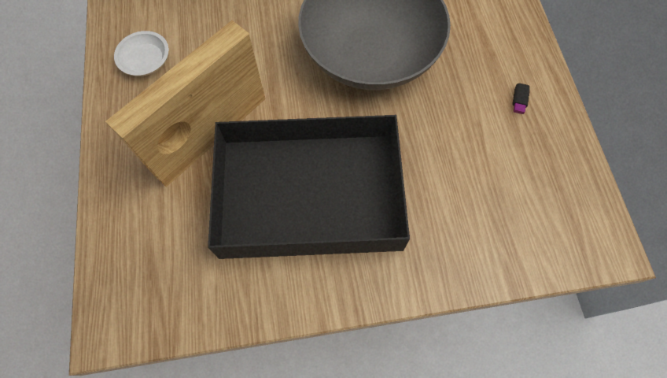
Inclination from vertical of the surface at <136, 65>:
89°
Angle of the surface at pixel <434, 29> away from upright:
34°
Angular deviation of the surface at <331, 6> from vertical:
41°
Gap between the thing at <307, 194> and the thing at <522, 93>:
159mm
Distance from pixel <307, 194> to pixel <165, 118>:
180mm
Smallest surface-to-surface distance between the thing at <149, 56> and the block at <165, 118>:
103mm
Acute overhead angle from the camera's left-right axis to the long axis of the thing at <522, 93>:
75°
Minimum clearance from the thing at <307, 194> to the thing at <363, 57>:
37mm
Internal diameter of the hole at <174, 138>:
44mm
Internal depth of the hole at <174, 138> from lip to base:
18mm
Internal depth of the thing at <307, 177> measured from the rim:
48mm
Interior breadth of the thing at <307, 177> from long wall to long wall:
144mm
